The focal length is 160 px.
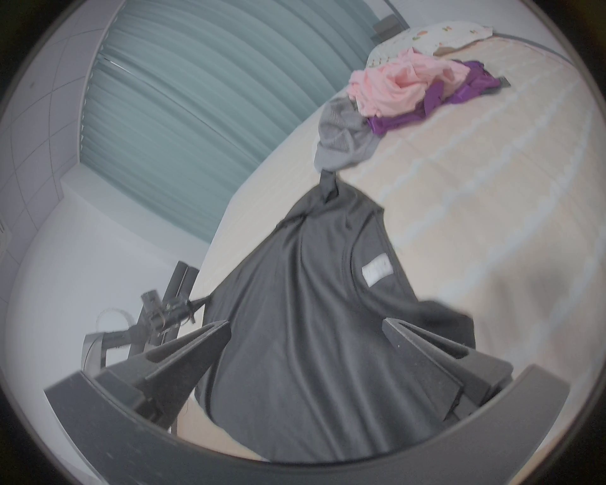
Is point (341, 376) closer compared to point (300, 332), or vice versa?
point (341, 376)

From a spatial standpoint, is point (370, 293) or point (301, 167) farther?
point (301, 167)

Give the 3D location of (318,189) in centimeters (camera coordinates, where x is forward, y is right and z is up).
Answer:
(31.4, 3.1, 10.4)

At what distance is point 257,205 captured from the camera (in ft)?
2.10

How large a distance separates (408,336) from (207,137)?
189.0 cm

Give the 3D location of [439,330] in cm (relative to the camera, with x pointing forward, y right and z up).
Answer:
(9.9, 11.1, -7.1)

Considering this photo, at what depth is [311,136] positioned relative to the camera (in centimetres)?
61.1

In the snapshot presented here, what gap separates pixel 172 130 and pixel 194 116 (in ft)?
1.01

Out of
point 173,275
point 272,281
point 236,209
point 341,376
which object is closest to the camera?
point 341,376

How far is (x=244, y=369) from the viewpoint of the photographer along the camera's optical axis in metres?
0.23

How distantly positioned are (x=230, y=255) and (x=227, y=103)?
4.582 ft

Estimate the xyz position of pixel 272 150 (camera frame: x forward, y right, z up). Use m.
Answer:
(1.431, -0.287, 0.881)

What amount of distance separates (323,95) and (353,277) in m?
1.54

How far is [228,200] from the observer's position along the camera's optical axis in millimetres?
1877

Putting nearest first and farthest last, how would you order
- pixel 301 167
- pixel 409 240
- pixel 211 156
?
pixel 409 240 < pixel 301 167 < pixel 211 156

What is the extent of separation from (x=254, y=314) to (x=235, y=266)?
0.23m

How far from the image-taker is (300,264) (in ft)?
0.88

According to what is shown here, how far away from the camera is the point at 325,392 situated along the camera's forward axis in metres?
0.13

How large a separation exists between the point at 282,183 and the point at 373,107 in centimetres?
37.6

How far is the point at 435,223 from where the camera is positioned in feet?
0.48

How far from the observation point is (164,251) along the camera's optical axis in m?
1.89

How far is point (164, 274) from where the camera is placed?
1.79m

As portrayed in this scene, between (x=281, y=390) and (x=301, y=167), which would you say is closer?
(x=281, y=390)
